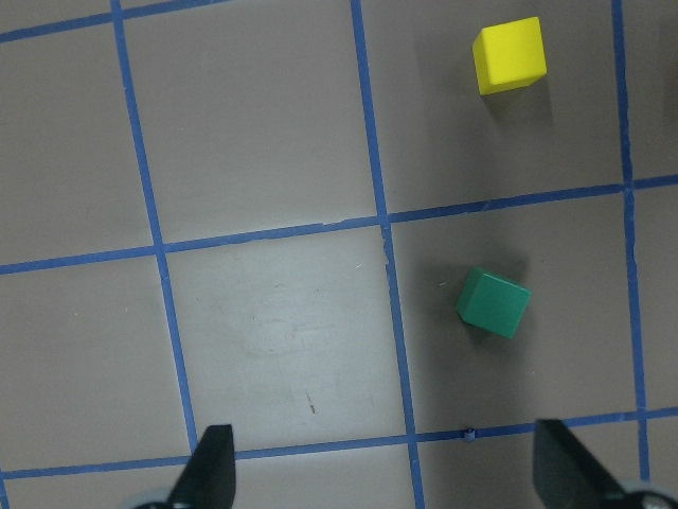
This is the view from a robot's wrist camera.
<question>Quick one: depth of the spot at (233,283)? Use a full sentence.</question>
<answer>Seen from the camera, the spot at (233,283) lies at a depth of 520 mm.</answer>
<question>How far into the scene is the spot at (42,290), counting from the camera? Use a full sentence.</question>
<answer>Seen from the camera, the spot at (42,290) lies at a depth of 534 mm.</answer>
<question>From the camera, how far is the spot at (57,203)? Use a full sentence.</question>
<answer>From the lens, the spot at (57,203) is about 520 mm away.</answer>
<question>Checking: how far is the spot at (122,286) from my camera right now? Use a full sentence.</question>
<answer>From the look of it, the spot at (122,286) is 528 mm from the camera.</answer>
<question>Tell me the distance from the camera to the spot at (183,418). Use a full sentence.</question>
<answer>The spot at (183,418) has a depth from the camera of 543 mm.</answer>
